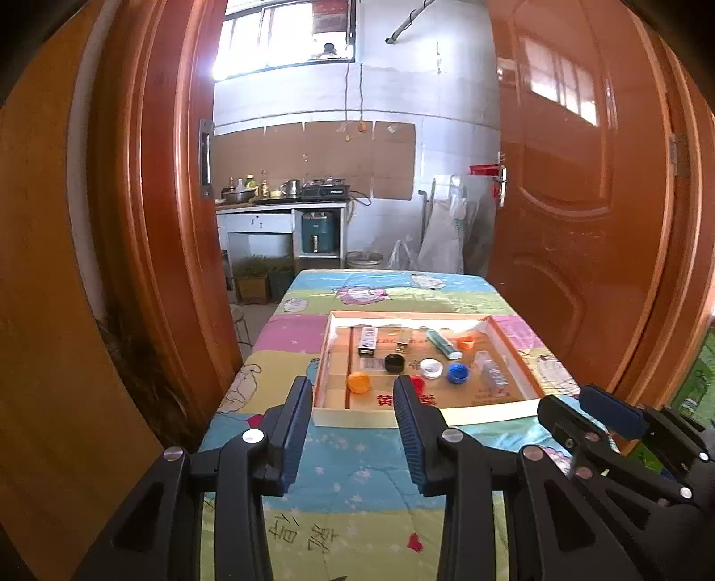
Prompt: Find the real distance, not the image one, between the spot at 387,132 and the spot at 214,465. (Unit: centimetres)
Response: 232.8cm

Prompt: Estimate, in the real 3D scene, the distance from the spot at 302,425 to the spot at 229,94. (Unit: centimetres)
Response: 274.8cm

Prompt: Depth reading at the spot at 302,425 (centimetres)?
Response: 9.4cm

